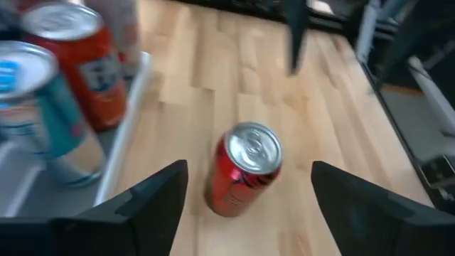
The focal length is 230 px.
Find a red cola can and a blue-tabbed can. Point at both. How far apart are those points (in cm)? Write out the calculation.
Red cola can: pixel (249, 153), depth ~ 20.4 cm
Blue-tabbed can: pixel (43, 124), depth ~ 15.3 cm
Gap in the image plane ~ 14.4 cm
Depth gap = 20.4 - 15.3 = 5.1 cm
Distance = sqrt(gap in the image plane**2 + depth gap**2) = sqrt(14.4**2 + 5.1**2) = 15.3 cm
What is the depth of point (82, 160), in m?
0.206
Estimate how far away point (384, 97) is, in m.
0.508
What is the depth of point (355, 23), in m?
0.604
